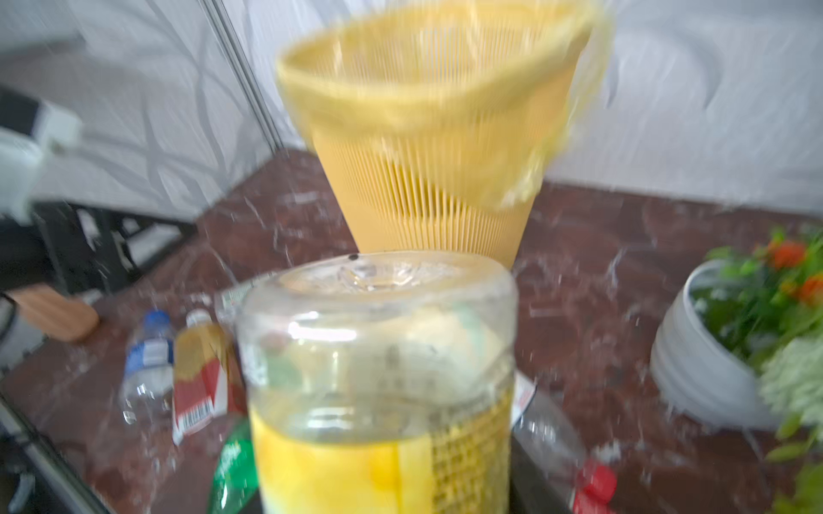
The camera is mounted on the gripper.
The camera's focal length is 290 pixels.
[request] Set the gripper width for the bottle at pixel <150, 352>: how wide is it? Measure in millimeters.
[reply] I'd put it at 58 millimeters.
[request] Estimate how far from the lens the bottle at pixel <150, 352> is. Measure in millimeters.
[reply] About 378 millimeters.
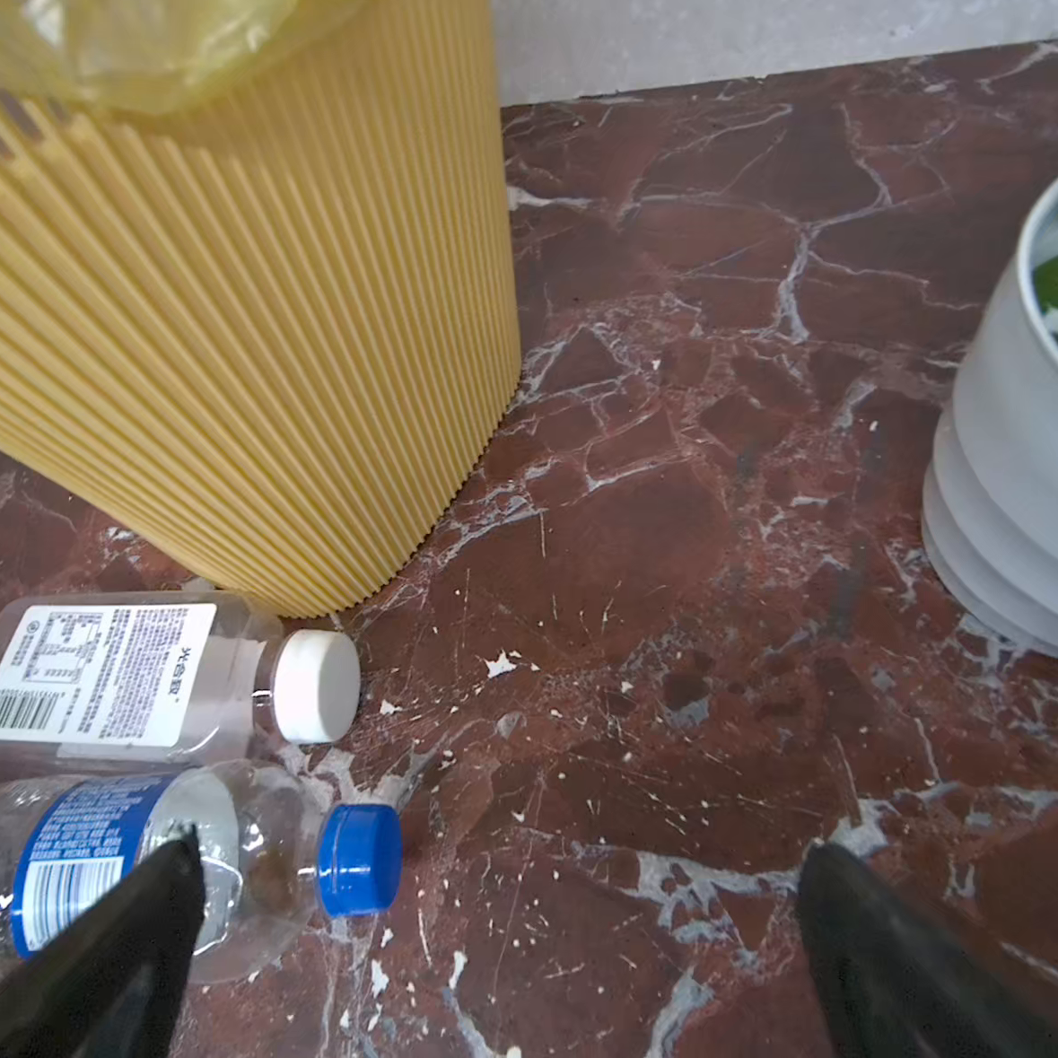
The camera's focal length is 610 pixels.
[request] Set the gripper width for the blue screw cap: how wide is it? Measure in millimeters.
[reply] I'd put it at 27 millimeters.
[request] Estimate how far from the lens the blue-capped bottle is. Measure in millimeters.
[reply] About 191 millimeters.
